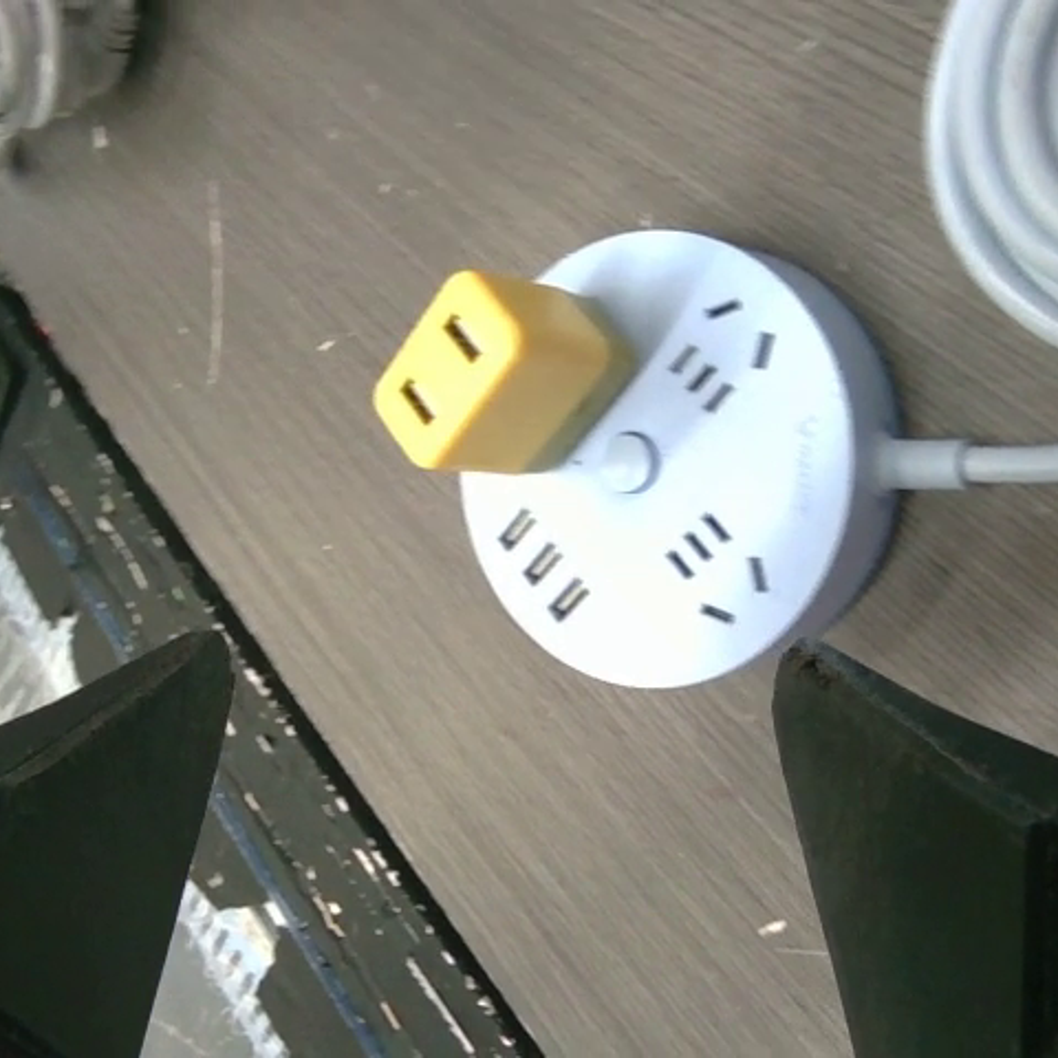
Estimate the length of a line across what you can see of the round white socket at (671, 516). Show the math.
Real size ≈ 10.4 cm
Edges: (607, 680), (774, 258)
Apparent size = sqrt((774 - 607)^2 + (680 - 258)^2) = 454 px
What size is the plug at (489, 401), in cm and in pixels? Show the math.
Real size ≈ 4.6 cm
Edges: (445, 468), (562, 292)
Apparent size = sqrt((562 - 445)^2 + (468 - 292)^2) = 211 px
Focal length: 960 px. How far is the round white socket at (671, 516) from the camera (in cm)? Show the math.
Depth = focal length * real size / apparent size = 960 * 10.4 / 454 = 22.0 cm
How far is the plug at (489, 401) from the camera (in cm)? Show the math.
Depth = focal length * real size / apparent size = 960 * 4.6 / 211 = 20.9 cm
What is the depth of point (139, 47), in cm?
40.5
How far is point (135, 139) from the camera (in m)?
0.411
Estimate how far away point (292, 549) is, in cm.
35.8
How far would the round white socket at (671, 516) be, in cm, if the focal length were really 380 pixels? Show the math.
Depth = focal length * real size / apparent size = 380 * 10.4 / 454 = 8.7 cm
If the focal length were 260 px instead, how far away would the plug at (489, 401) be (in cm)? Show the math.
Depth = focal length * real size / apparent size = 260 * 4.6 / 211 = 5.7 cm
